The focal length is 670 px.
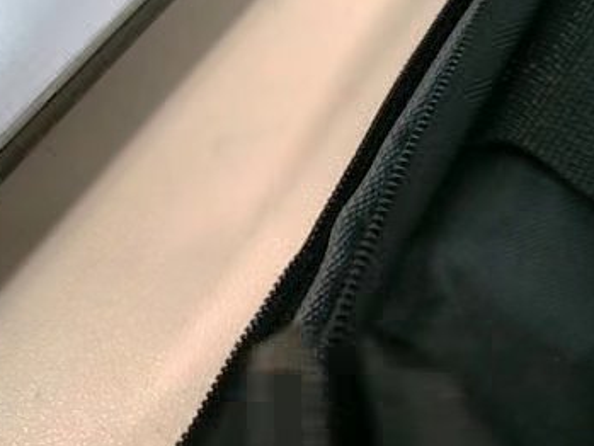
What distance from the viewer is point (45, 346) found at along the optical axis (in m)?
0.112

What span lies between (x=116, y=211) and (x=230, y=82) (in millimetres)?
36

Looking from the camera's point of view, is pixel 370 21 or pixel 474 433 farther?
pixel 370 21

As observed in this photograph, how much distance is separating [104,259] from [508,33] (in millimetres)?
84

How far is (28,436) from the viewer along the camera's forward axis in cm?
10.6

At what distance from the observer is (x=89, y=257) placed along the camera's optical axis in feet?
0.388

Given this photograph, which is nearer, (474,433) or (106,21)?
(474,433)

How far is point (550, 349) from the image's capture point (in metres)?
0.105

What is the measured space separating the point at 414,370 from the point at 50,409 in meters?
0.066

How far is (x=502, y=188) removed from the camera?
117mm

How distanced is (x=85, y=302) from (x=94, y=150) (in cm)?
2.8

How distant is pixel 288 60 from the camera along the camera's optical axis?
0.464 feet

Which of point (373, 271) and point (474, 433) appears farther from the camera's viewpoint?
point (373, 271)

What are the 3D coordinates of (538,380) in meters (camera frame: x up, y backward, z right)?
(-0.025, -0.103, 0.038)

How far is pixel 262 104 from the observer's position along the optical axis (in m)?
0.136

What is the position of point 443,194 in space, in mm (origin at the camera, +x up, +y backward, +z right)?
(4, -114, 25)

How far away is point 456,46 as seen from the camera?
0.407 ft
